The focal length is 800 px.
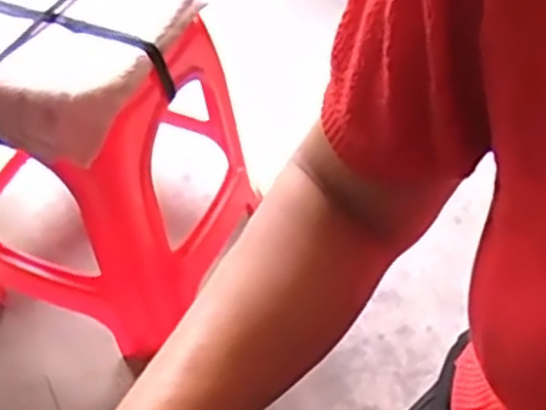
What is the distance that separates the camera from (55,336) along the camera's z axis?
1.318m

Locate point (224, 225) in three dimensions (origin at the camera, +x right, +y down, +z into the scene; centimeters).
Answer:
(-8.1, 3.4, 131.8)

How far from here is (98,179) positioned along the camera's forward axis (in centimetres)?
102.9

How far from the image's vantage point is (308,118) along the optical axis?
244.5cm

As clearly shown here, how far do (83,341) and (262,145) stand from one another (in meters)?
1.185

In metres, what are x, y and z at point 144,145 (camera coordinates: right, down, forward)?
(-0.174, -0.080, 1.070)

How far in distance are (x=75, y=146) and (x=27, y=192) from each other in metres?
0.513

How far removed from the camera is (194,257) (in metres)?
1.253

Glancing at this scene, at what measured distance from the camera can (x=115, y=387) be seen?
4.155 ft

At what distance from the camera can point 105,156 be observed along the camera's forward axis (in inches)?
39.81

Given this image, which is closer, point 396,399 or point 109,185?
point 109,185

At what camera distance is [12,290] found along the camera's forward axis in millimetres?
1292

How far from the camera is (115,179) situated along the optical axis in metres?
1.051

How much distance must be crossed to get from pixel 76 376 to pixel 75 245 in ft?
0.983

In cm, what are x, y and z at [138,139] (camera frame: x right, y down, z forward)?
(-17.9, -8.7, 105.4)

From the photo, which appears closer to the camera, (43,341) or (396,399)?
(396,399)

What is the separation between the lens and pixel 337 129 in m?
0.396

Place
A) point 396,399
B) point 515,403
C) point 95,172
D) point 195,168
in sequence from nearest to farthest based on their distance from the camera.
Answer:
point 515,403 < point 95,172 < point 396,399 < point 195,168

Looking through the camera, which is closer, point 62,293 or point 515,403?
point 515,403

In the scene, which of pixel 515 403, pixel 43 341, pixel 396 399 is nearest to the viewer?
pixel 515 403

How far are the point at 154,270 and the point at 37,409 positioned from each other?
0.904 ft

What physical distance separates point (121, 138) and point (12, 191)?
473 millimetres

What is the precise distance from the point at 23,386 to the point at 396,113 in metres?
1.034
